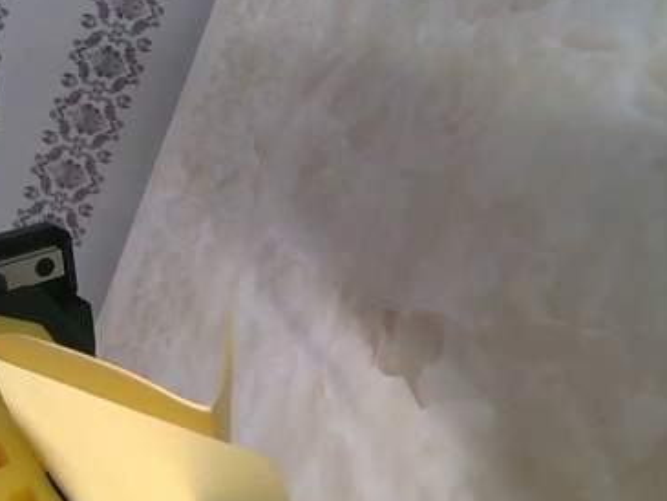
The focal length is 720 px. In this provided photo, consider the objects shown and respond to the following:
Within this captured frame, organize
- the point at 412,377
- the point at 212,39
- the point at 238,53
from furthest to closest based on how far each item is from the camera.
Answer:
the point at 212,39 > the point at 238,53 > the point at 412,377

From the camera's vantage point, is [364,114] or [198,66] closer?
[364,114]

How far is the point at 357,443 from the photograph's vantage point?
0.246 meters

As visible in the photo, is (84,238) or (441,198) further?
(84,238)

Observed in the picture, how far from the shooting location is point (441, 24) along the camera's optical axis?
285mm

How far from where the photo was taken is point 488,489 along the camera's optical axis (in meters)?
0.186

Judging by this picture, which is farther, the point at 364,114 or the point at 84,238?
the point at 84,238

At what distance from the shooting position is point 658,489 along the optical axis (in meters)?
0.146

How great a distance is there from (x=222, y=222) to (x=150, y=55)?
1.084 feet

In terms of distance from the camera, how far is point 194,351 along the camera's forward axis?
0.424 meters

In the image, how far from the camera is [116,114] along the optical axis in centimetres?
71.7

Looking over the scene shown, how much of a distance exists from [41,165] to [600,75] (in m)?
0.625

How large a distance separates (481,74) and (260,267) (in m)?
0.167

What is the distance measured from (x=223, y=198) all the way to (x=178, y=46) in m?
0.314

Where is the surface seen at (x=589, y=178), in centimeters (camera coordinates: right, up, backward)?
(6.6, 1.9, -19.1)

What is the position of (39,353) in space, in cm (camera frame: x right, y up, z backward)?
(-5.4, -1.9, -12.8)

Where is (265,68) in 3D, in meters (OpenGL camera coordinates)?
(-0.044, 0.118, -0.472)

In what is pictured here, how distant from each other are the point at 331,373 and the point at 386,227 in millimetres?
60

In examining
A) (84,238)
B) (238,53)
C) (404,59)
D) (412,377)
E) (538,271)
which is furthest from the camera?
(84,238)

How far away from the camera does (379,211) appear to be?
283 millimetres

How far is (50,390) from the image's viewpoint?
120 millimetres

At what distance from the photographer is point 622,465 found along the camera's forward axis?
155 millimetres

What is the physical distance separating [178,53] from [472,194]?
558mm
